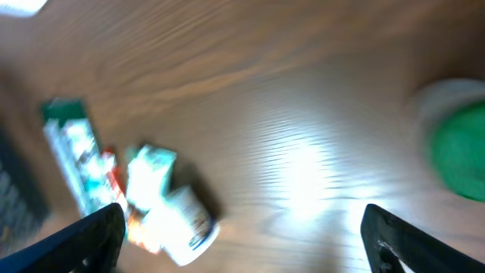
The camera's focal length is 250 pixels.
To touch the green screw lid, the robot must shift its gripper 5.3 in right, 0.3 in up and 2.6 in forward.
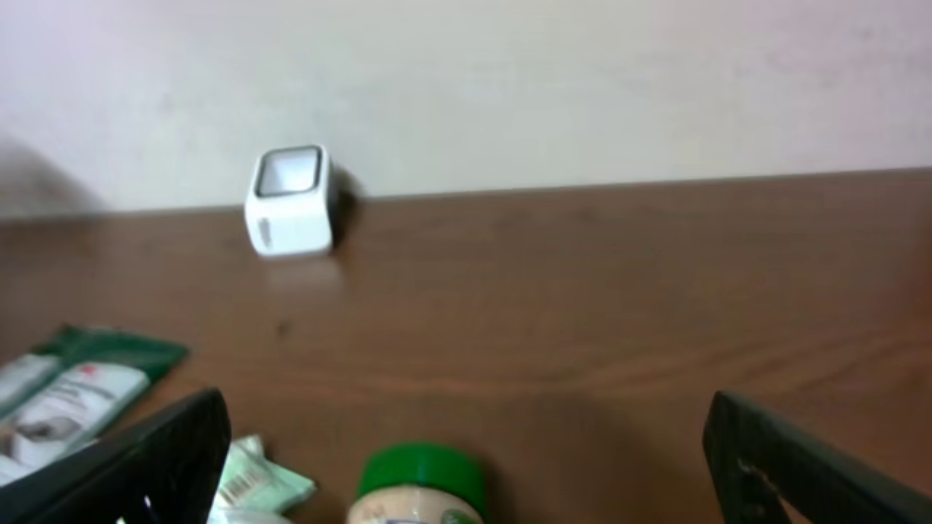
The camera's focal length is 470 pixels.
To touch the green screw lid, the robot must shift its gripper 0.7 in left, 4.2 in down and 3.5 in forward.
